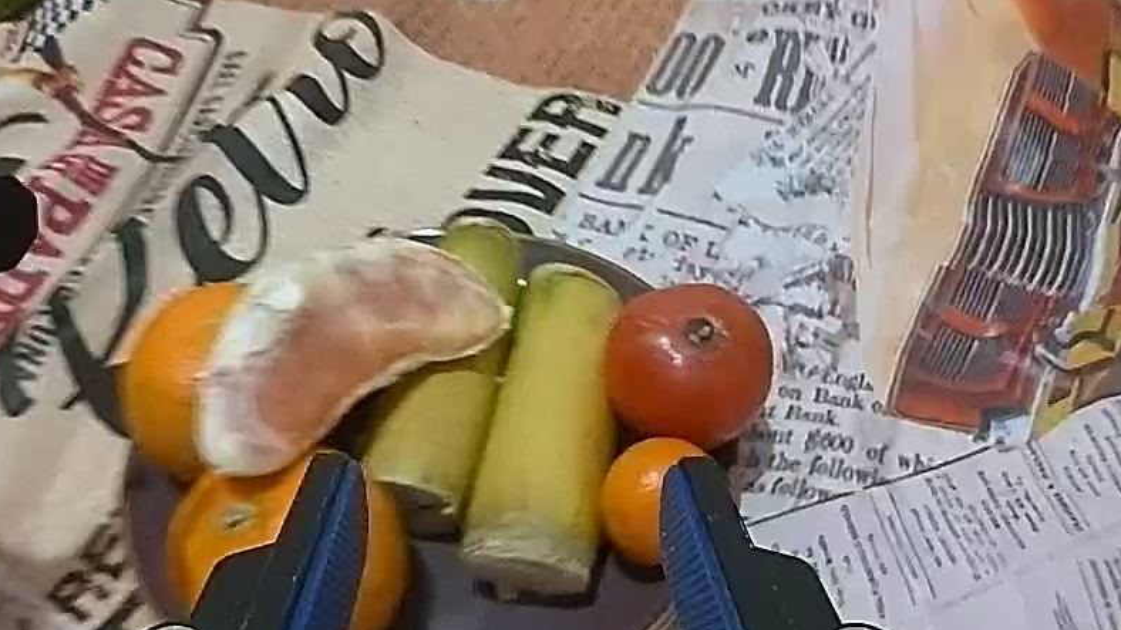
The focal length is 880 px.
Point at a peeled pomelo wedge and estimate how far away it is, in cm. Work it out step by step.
Pixel: (322, 332)
Edges: (285, 264), (363, 395)
Apparent size = sqrt((363 - 285)^2 + (395 - 264)^2) = 152 px
Real size: about 4.2 cm
Distance = focal length * real size / apparent size = 880 * 4.2 / 152 = 24.3 cm
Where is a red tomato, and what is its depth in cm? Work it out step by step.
Pixel: (686, 357)
Edges: (606, 345), (770, 379)
Apparent size = sqrt((770 - 606)^2 + (379 - 345)^2) = 167 px
Real size: about 4.7 cm
Distance = focal length * real size / apparent size = 880 * 4.7 / 167 = 24.8 cm
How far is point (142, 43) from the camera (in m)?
0.477
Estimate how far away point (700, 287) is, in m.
0.246
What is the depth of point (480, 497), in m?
0.234
